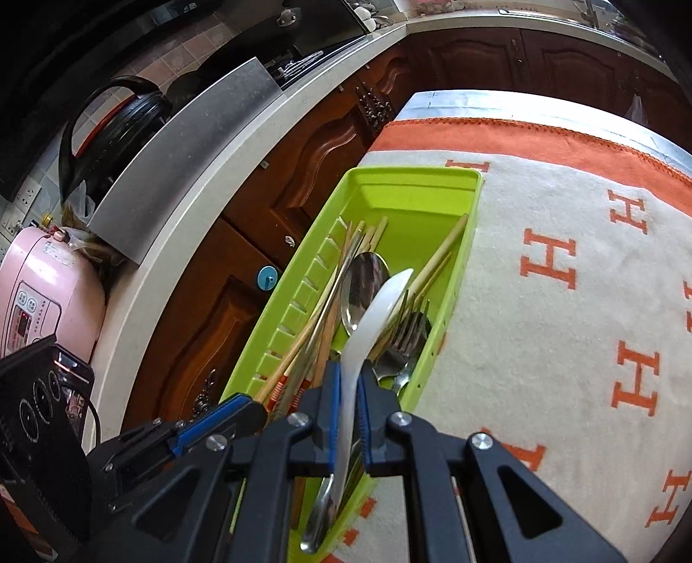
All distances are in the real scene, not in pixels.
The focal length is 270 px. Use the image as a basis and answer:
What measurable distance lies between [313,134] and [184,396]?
44.6 cm

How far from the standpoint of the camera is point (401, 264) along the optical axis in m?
0.204

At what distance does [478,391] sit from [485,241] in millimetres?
112

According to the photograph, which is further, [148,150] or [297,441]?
[148,150]

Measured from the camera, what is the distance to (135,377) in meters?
0.215

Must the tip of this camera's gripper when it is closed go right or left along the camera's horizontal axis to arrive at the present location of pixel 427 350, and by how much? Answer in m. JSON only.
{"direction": "right", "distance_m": 0.037}

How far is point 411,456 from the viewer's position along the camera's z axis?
0.064 metres

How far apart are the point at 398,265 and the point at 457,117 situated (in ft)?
0.810

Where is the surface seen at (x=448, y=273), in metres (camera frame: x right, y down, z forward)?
(0.074, -0.018, 0.182)

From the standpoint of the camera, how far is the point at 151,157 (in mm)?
218

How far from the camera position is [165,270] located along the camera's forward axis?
23.1 cm

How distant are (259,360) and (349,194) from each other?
0.516ft

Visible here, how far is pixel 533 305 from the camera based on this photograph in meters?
0.145

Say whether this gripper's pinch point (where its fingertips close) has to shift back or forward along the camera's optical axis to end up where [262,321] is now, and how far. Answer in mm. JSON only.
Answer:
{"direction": "forward", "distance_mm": 49}

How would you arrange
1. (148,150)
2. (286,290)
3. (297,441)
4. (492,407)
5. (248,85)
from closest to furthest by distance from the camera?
(297,441)
(492,407)
(286,290)
(148,150)
(248,85)

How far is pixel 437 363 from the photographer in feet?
0.524

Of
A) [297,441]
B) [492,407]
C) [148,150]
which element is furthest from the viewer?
[148,150]

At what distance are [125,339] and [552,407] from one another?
1.205ft

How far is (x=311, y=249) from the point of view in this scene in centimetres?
20.2

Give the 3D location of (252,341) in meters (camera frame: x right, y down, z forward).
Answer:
(-0.066, 0.030, 0.175)

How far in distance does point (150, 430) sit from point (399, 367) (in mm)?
170

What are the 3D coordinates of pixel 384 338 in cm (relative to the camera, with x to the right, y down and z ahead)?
(2.4, 2.5, 16.5)

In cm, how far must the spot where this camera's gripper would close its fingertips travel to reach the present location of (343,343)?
6.4

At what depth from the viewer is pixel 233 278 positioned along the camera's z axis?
0.332 m

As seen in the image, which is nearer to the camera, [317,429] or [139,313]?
[317,429]

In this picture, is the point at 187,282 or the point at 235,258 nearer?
the point at 187,282

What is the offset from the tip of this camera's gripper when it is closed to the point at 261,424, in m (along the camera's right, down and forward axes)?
(-0.053, 0.039, 0.010)
